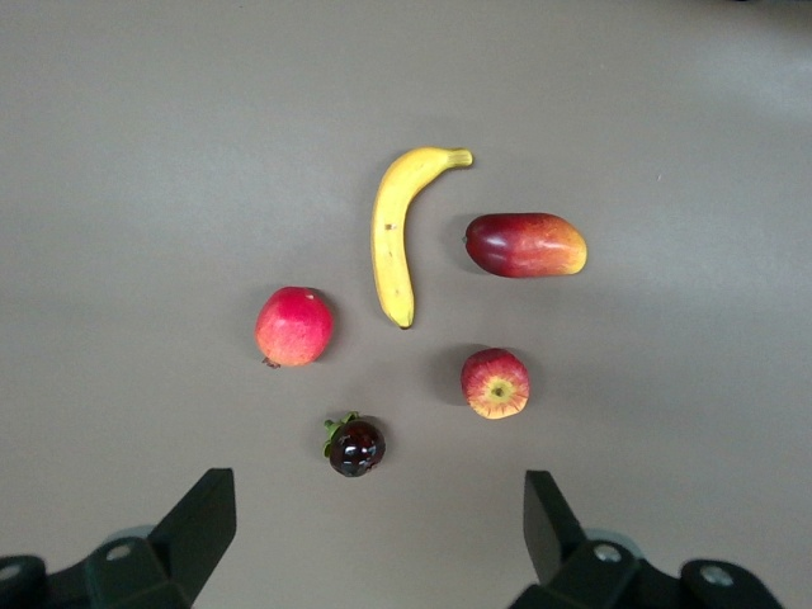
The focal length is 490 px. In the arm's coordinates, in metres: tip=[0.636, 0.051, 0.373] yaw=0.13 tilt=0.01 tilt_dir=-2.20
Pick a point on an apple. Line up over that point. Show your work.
Apple: at (495, 377)
Spot straight below the gripper: (403, 333)
Offset right in the picture ~ 0.090 m
Offset up in the picture ~ -0.036 m
Picture right, in the arm's axes = (cos(yaw), sin(yaw)) = (cos(0.13), sin(0.13)) = (0.992, 0.130)
Picture up, in the arm's axes = (-sin(yaw), cos(yaw)) = (-0.130, 0.992)
Move = offset right * picture right + offset up * picture up = 0.090 * (0.992, 0.130) + (-0.036) * (-0.130, 0.992) = (0.094, -0.024) m
Goal = tip + move = (0.636, 0.051) + (0.094, -0.024) = (0.730, 0.027) m
Length of the move = sqrt(0.094**2 + (-0.024)**2) = 0.097 m
Lined up already (within 0.02 m)? 0.097 >= 0.02, so no
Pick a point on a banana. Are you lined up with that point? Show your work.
Banana: at (415, 170)
Spot straight below the gripper: (403, 333)
Offset right in the picture ~ 0.015 m
Offset up in the picture ~ 0.167 m
Picture right, in the arm's axes = (cos(yaw), sin(yaw)) = (cos(0.13), sin(0.13)) = (0.992, 0.130)
Picture up, in the arm's axes = (-sin(yaw), cos(yaw)) = (-0.130, 0.992)
Move = offset right * picture right + offset up * picture up = 0.015 * (0.992, 0.130) + 0.167 * (-0.130, 0.992) = (-0.007, 0.168) m
Goal = tip + move = (0.636, 0.051) + (-0.007, 0.168) = (0.629, 0.219) m
Length of the move = sqrt((-0.007)**2 + 0.168**2) = 0.168 m
Lined up (within 0.02 m)? 0.168 >= 0.02, so no
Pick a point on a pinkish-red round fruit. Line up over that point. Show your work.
Pinkish-red round fruit: at (294, 322)
Spot straight below the gripper: (403, 333)
Offset right in the picture ~ -0.104 m
Offset up in the picture ~ 0.023 m
Picture right, in the arm's axes = (cos(yaw), sin(yaw)) = (cos(0.13), sin(0.13)) = (0.992, 0.130)
Picture up, in the arm's axes = (-sin(yaw), cos(yaw)) = (-0.130, 0.992)
Move = offset right * picture right + offset up * picture up = -0.104 * (0.992, 0.130) + 0.023 * (-0.130, 0.992) = (-0.106, 0.009) m
Goal = tip + move = (0.636, 0.051) + (-0.106, 0.009) = (0.530, 0.060) m
Length of the move = sqrt((-0.106)**2 + 0.009**2) = 0.106 m
Lined up already (within 0.02 m)? 0.106 >= 0.02, so no
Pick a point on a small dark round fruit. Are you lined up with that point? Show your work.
Small dark round fruit: at (357, 443)
Spot straight below the gripper: (403, 333)
Offset right in the picture ~ -0.050 m
Offset up in the picture ~ -0.108 m
Picture right, in the arm's axes = (cos(yaw), sin(yaw)) = (cos(0.13), sin(0.13)) = (0.992, 0.130)
Picture up, in the arm's axes = (-sin(yaw), cos(yaw)) = (-0.130, 0.992)
Move = offset right * picture right + offset up * picture up = -0.050 * (0.992, 0.130) + (-0.108) * (-0.130, 0.992) = (-0.036, -0.114) m
Goal = tip + move = (0.636, 0.051) + (-0.036, -0.114) = (0.600, -0.063) m
Length of the move = sqrt((-0.036)**2 + (-0.114)**2) = 0.120 m
Lined up (within 0.02 m)? 0.120 >= 0.02, so no
